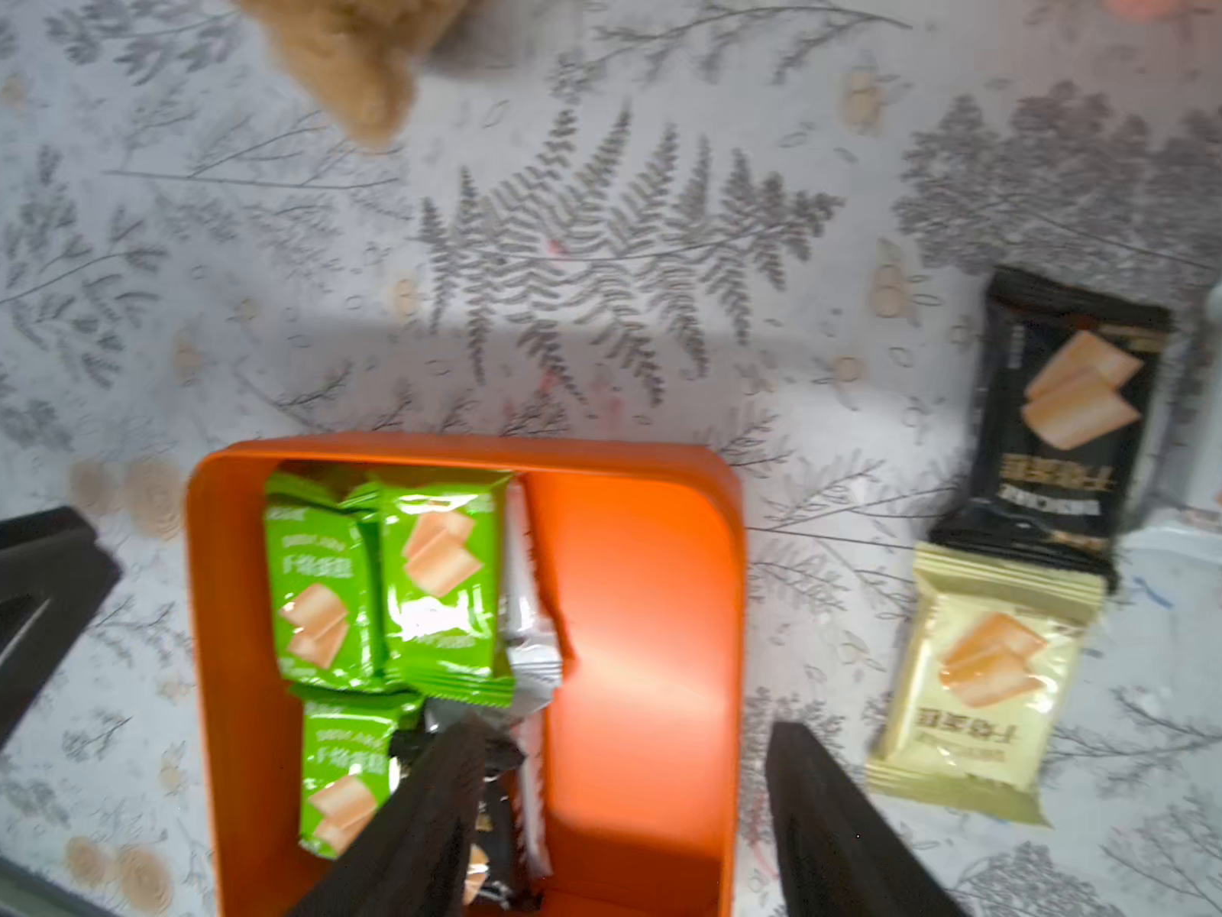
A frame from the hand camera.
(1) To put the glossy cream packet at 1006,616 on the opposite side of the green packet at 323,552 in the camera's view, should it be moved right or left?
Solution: left
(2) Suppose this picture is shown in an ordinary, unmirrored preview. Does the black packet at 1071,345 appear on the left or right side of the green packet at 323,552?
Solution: right
